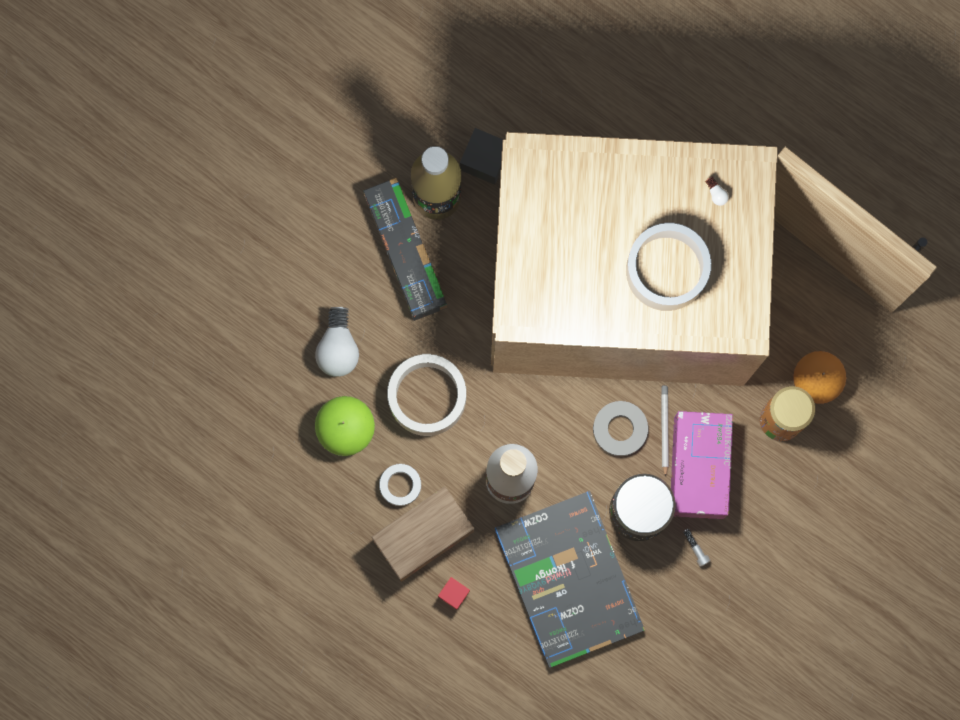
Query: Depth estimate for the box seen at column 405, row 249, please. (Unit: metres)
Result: Its depth is about 3.48 m.
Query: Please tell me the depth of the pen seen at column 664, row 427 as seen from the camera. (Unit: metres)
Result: Around 3.49 m.
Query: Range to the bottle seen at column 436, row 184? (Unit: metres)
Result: It's 3.36 m away.
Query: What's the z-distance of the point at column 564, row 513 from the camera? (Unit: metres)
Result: It's 3.47 m away.
